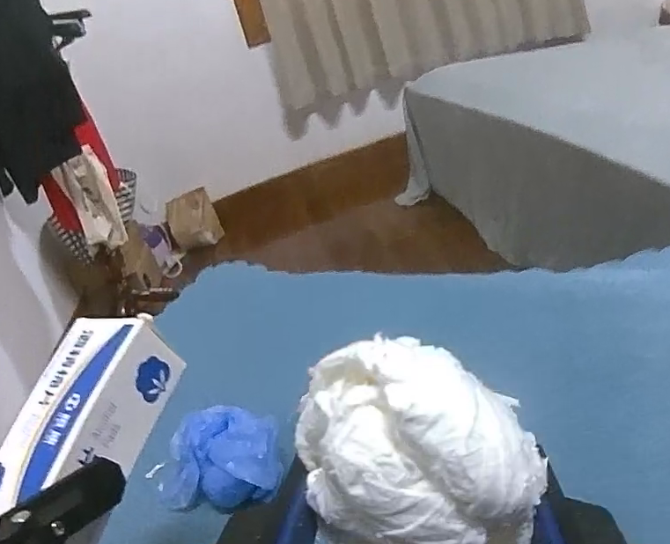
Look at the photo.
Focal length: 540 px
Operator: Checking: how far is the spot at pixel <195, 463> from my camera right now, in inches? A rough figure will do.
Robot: 13 in
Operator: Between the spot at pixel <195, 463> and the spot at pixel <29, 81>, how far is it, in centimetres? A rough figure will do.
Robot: 141 cm
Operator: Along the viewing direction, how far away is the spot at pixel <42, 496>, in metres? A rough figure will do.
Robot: 0.15 m
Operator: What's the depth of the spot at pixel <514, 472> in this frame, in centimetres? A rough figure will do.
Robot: 9 cm
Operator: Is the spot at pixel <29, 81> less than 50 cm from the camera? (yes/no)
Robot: No
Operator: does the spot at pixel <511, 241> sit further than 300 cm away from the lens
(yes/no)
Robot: No
